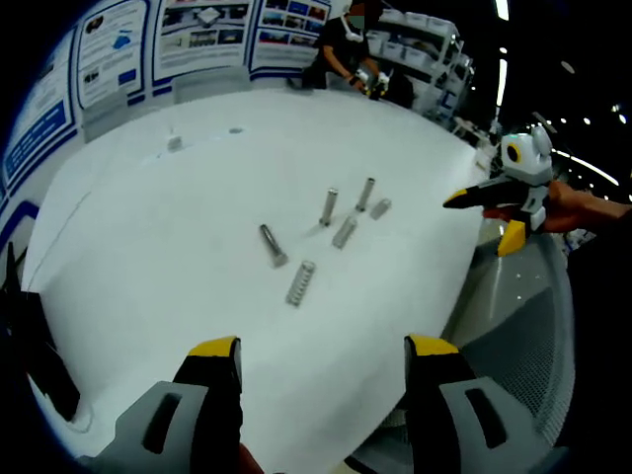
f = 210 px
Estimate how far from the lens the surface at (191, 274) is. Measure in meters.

0.206

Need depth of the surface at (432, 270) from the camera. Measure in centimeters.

27.9

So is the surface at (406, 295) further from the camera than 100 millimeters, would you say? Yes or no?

yes

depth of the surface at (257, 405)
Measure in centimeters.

13.8

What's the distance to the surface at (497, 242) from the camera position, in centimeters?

30.5

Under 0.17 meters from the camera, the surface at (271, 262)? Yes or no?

no

